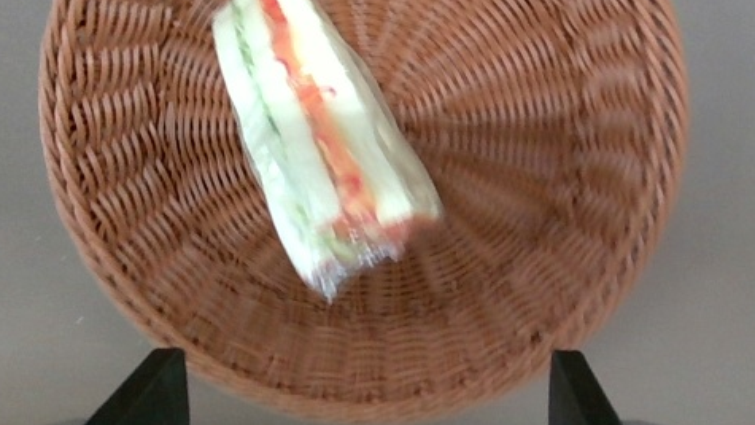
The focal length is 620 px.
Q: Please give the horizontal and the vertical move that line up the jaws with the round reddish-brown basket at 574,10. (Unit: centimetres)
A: 8.8 right and 10.1 up
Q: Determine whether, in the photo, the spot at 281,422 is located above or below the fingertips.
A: below
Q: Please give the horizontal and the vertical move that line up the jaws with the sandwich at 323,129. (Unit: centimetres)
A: 2.3 left and 5.2 up
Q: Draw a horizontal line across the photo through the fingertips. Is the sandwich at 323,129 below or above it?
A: above
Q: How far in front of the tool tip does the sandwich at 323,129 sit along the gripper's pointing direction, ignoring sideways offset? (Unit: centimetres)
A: 7.7
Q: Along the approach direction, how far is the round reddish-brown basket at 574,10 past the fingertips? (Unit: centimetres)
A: 15.2
